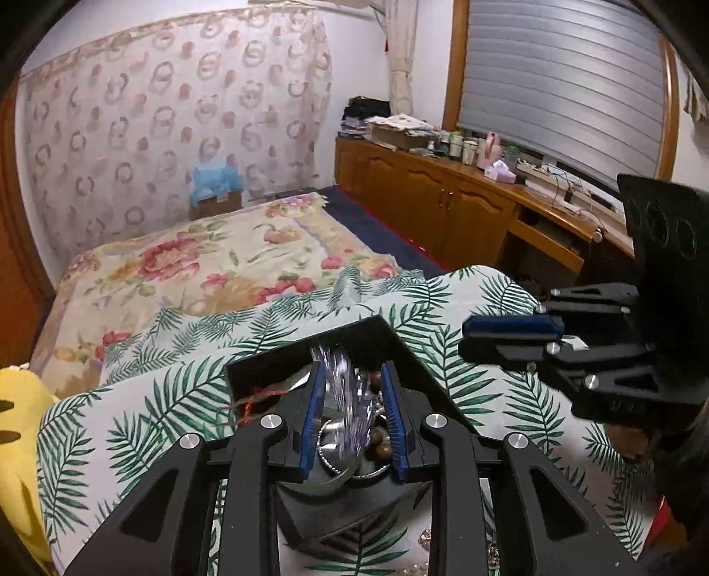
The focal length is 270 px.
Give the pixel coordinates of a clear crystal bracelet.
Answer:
[344,399]

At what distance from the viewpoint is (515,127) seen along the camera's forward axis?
3.960 ft

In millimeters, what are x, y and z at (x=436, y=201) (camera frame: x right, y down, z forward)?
(455, -555, 1403)

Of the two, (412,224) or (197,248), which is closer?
(197,248)

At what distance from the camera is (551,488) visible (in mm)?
44

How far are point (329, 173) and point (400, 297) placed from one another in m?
2.077

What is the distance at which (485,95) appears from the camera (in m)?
1.245

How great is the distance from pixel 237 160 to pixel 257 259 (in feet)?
4.032

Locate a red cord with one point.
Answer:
(257, 399)

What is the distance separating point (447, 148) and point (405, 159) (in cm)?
34.1

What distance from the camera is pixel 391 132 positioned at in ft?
4.803

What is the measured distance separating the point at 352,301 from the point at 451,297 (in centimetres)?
29.2

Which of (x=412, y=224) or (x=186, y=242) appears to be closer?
(x=186, y=242)

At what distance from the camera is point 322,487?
14.8 cm

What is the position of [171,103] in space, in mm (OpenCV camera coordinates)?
(-1161, -1256, 1077)

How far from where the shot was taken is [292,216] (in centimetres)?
114.8

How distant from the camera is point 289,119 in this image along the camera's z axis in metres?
1.604

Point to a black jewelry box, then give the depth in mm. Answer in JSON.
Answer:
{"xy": [405, 363], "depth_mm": 200}

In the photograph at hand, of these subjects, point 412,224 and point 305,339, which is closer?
point 305,339

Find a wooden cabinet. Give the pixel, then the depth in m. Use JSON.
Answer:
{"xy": [443, 195], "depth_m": 1.348}

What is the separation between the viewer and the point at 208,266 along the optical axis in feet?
2.743
